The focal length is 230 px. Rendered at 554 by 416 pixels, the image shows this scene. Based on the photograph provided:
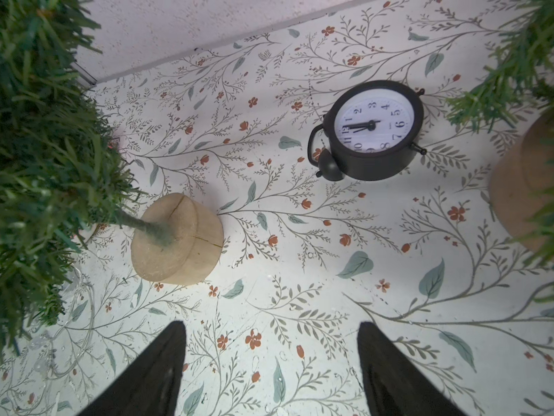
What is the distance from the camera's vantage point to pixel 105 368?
28.5 cm

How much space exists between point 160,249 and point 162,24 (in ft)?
1.494

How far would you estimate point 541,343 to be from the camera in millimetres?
167

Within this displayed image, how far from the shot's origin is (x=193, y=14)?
0.435 meters

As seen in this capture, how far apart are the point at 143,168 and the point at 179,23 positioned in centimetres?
29.0

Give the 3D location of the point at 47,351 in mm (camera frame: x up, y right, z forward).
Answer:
(-190, -328, 328)

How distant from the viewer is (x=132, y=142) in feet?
1.407

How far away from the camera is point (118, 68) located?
57.3cm

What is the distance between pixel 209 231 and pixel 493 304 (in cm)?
25.8

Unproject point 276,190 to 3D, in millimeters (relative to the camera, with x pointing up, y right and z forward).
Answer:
(20, -1, 283)

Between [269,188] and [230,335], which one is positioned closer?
[230,335]

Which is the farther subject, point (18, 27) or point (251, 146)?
point (251, 146)

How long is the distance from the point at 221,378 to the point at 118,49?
26.03 inches

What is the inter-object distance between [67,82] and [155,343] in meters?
0.151

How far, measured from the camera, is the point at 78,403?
0.923ft

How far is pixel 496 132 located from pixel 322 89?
0.187 metres

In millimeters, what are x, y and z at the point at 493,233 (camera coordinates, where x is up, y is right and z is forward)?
(-19, 177, 195)

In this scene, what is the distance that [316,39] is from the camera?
345 millimetres

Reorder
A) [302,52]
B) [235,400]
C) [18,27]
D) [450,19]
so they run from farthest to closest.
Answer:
[302,52] > [450,19] > [235,400] > [18,27]

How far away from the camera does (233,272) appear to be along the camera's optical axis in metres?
0.267

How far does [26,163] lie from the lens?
0.123m

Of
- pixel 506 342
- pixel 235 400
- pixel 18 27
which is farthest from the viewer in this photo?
pixel 235 400
